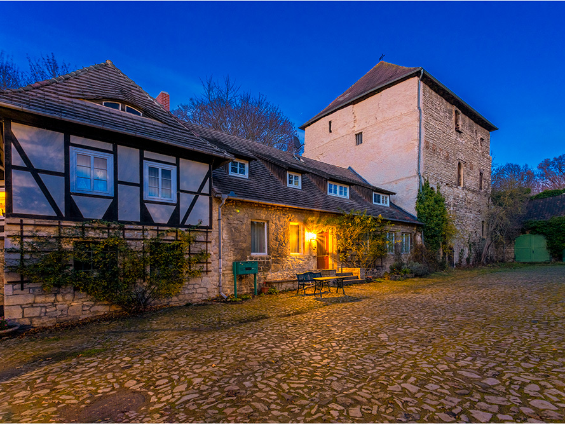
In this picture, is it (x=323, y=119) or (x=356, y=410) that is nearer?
(x=356, y=410)

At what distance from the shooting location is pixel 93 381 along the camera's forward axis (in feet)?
12.5

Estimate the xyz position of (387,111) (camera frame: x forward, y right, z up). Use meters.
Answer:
(19.91, 6.73, 6.48)

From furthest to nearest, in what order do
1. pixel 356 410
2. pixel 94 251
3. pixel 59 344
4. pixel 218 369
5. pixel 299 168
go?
pixel 299 168 > pixel 94 251 > pixel 59 344 > pixel 218 369 > pixel 356 410

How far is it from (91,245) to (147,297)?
1987mm

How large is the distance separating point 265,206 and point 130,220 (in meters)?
4.68

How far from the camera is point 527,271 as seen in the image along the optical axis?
17.3 meters

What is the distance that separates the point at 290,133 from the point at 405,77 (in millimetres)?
9807

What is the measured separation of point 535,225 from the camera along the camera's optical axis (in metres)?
25.0

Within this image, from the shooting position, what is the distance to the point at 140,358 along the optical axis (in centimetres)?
456

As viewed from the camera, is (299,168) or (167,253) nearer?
(167,253)

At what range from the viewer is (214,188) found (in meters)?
9.77

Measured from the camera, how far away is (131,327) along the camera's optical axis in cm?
642

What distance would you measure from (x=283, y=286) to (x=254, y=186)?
12.9 ft

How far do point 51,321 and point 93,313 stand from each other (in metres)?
0.83

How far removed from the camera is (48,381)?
383 cm

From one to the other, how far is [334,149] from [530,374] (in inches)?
802

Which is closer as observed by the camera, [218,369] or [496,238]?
[218,369]

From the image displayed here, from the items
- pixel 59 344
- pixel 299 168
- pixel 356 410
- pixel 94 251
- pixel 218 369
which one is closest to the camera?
pixel 356 410

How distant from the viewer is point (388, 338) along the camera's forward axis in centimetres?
541

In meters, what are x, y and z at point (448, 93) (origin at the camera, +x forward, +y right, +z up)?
(20.35, 10.80, 7.73)

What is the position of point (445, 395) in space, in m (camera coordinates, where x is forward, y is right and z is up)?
(3.41, 1.78, -2.00)

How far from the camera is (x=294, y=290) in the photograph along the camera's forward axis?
1151 centimetres
